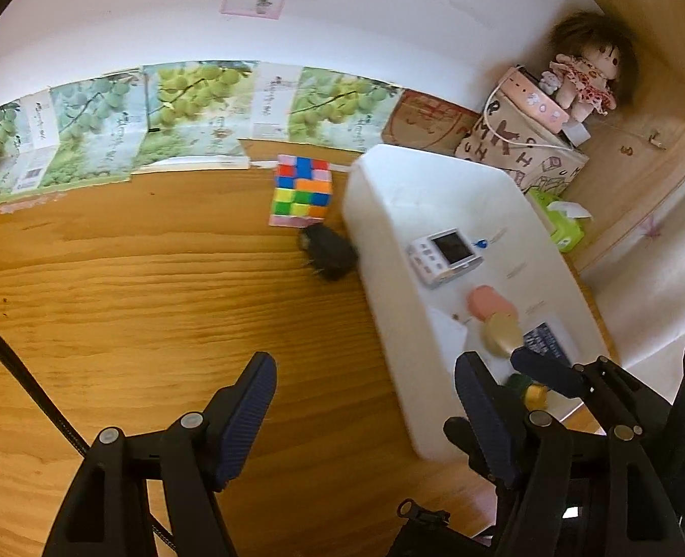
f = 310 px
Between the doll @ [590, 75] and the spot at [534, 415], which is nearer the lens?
the spot at [534, 415]
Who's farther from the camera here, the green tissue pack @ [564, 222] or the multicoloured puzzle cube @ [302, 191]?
the green tissue pack
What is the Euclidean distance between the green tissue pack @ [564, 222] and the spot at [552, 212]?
approx. 0.030 m
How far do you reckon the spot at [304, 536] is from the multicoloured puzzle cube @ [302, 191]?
approx. 0.301 m
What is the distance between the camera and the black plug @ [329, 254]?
approx. 0.295 m
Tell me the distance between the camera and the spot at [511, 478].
approx. 0.056 m
